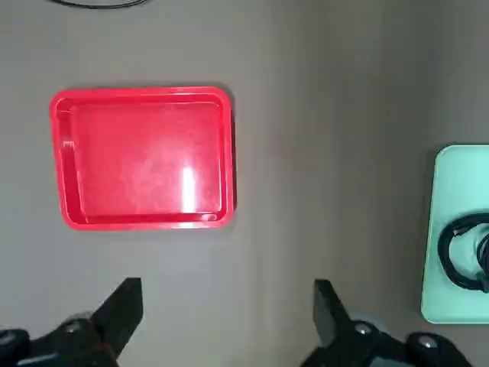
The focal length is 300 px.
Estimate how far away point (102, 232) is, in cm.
61.2
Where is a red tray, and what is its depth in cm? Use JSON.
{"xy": [143, 154], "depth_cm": 58.9}
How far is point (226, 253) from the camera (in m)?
0.619
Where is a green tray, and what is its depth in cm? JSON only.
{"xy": [461, 181], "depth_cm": 59.8}
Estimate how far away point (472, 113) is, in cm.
58.1
